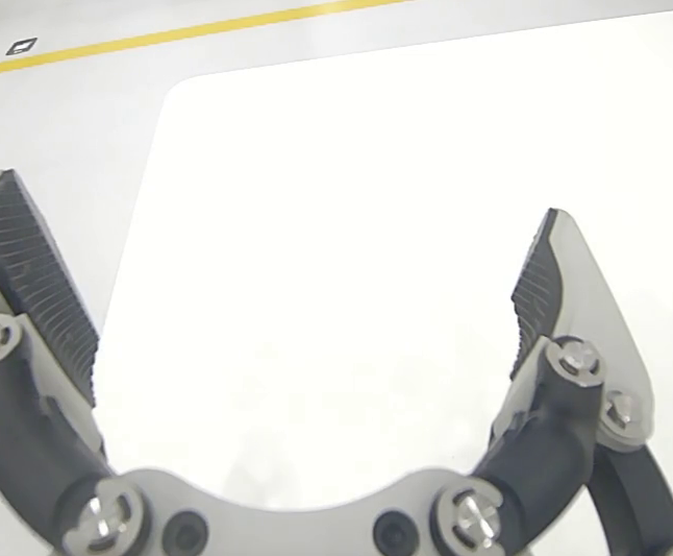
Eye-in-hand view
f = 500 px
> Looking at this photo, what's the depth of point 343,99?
Point 343,99 sits about 39.2 centimeters away.
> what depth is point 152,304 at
About 30.5 centimeters from the camera.
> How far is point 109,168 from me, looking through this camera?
Estimated at 140.3 centimeters.
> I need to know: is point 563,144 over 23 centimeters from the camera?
yes
